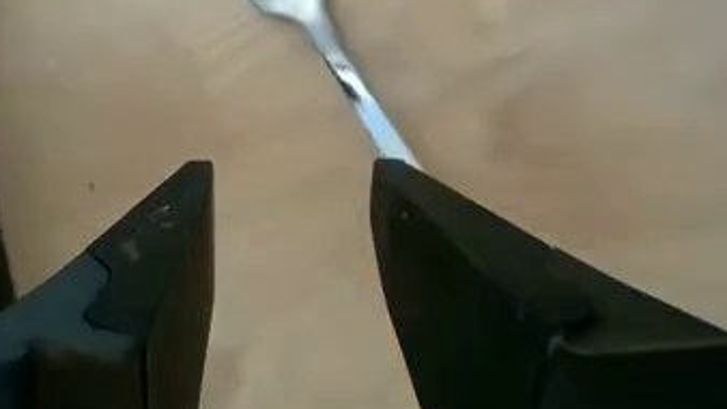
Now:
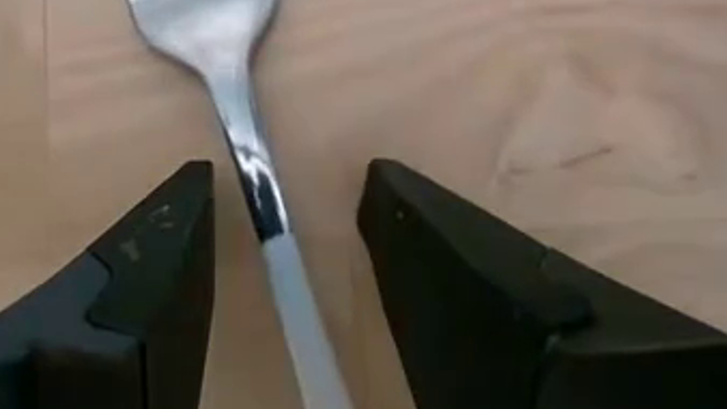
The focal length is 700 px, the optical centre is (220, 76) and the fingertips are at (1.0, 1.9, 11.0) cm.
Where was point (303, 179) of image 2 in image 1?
[377, 68]
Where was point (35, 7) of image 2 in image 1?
[178, 16]
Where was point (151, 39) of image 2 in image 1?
[262, 7]
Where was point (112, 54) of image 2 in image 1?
[233, 27]
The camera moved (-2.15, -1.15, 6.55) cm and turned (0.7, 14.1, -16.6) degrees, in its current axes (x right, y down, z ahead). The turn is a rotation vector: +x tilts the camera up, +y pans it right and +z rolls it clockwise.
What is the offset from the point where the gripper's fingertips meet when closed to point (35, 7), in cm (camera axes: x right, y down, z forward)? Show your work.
In image 1: (178, 16)
Lens distortion: small
Corrected for the turn = (178, 16) rotated by (-0.7, -14.1, 16.6) degrees = (20, -13)
Parallax in y = -13 - 7 = -20 px
Pixels from centre = -13 - 76 = -89 px
Depth = (focal length × move down - pixels from centre × move ahead) / parallax = (700 × (-1.15) - (-89) × 6.55) / (-20) = (-805 - (-582.95)) / (-20) = -222.05 / (-20) = 11.1 cm
Right of the camera = (x - centre x) × depth / focal length = (35 - 220) × 11.1 / 700 = -2.9 cm
Down from the camera = (y - centre y) × depth / focal length = (7 - 76) × 11.1 / 700 = -1.1 cm
From the fingertips = (right, down, depth) - fingertips = (-2.9, -1.1, 11.1) - (1.0, 1.9, 11.0) = (-3.9, -3.0, 0.1) cm
If I closed now, would that point be between the fingertips? no
